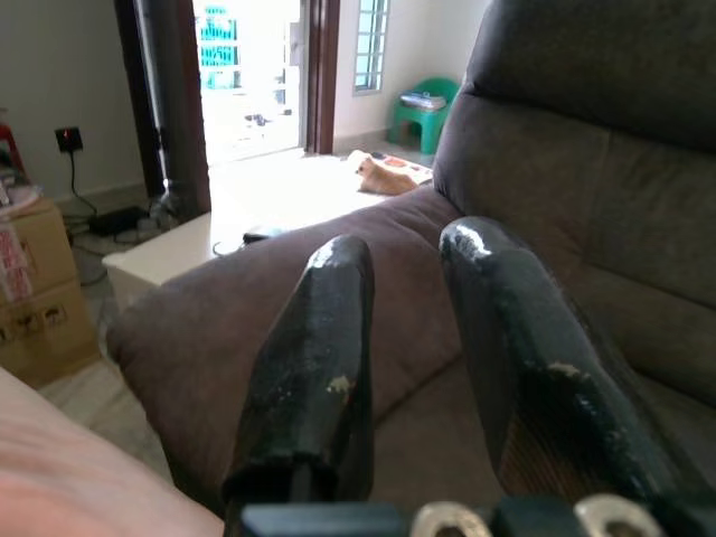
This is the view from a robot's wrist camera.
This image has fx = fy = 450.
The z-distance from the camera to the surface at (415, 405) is 53.1 cm.
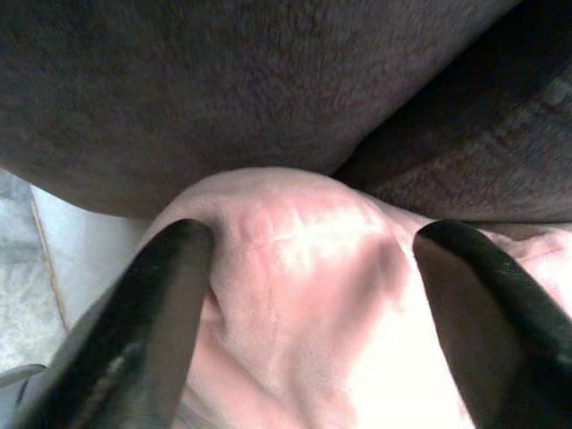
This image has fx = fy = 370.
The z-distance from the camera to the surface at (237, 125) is 13.2 cm.
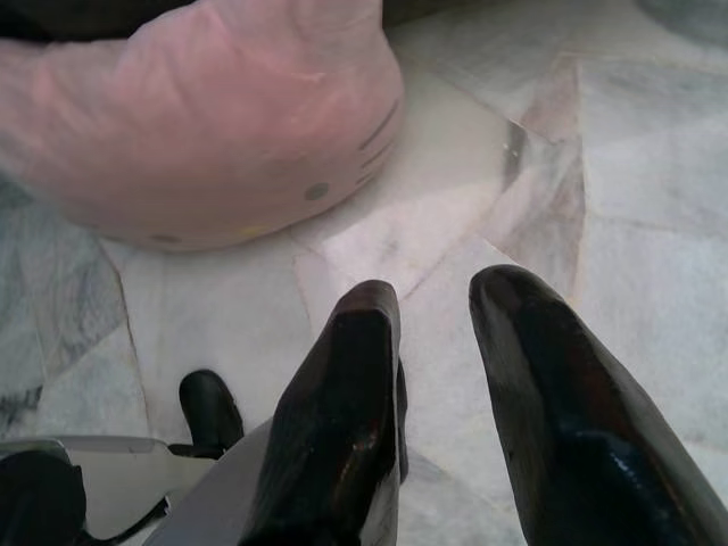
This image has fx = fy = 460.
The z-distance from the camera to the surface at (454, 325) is 63.3 cm.
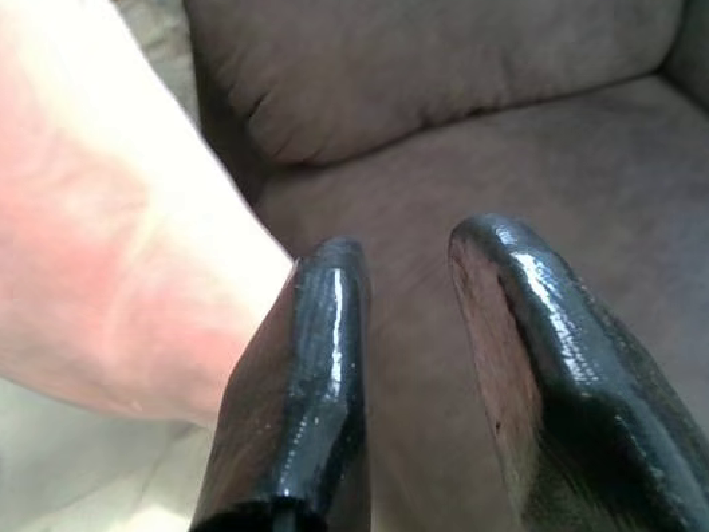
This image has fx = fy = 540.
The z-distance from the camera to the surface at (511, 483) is 7.6 cm.
